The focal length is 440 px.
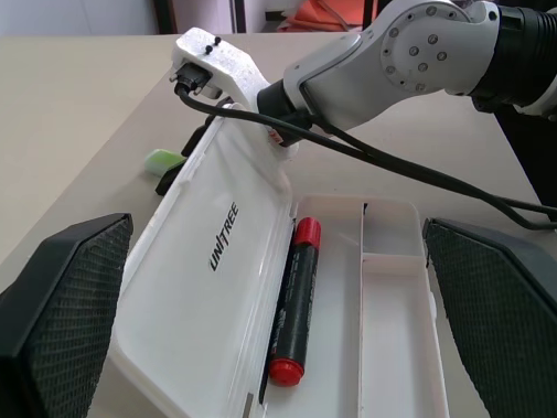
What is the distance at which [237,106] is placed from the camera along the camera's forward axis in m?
0.291

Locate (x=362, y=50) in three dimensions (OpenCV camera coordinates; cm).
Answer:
(4.8, -9.2, 25.2)

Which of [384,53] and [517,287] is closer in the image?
[517,287]

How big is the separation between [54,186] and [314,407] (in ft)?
0.913

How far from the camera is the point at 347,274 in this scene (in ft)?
0.851

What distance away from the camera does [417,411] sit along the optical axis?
19.5 centimetres

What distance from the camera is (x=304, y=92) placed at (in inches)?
10.66

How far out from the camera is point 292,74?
0.902 feet

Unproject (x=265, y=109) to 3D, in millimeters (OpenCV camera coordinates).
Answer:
(-9, -66, 289)

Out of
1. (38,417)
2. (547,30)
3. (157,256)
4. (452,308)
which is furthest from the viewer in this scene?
(547,30)

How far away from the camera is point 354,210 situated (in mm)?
294

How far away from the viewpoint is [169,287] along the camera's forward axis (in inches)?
7.02

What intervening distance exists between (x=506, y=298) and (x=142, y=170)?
0.328 metres

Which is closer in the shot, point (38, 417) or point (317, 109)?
point (38, 417)

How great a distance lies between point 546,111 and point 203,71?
218 millimetres

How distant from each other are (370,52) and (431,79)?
40mm

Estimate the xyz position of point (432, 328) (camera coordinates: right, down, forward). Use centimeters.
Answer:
(7.8, 6.0, 22.3)

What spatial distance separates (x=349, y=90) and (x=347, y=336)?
143mm

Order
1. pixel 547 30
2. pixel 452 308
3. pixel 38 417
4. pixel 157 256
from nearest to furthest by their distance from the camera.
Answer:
pixel 38 417, pixel 452 308, pixel 157 256, pixel 547 30

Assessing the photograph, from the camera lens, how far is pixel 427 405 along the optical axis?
19.8 cm

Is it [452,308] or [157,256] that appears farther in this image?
[157,256]

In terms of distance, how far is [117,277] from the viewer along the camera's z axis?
0.088m

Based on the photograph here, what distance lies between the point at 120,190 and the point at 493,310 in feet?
1.017
